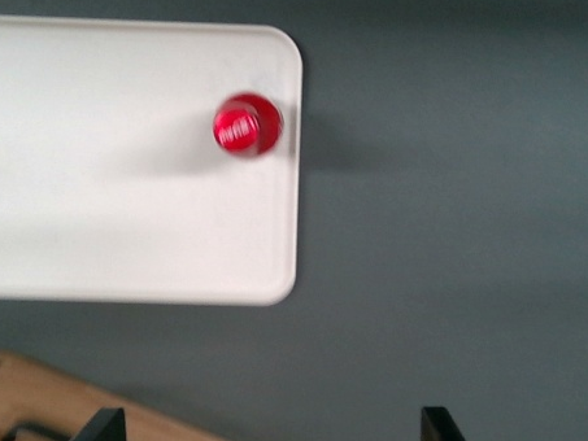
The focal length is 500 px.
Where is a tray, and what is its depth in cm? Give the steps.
Position in the image: (66, 174)
Opposite edges: (83, 298), (92, 19)
Apparent span = √((92 - 83)² + (298 - 19)²) = 279 px
True span ≈ 27.1 cm
Distance = focal length × true span / apparent span = 500 × 27.1 / 279 = 48.6 cm
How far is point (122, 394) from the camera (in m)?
0.551
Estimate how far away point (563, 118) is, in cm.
48.9
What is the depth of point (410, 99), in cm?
47.9
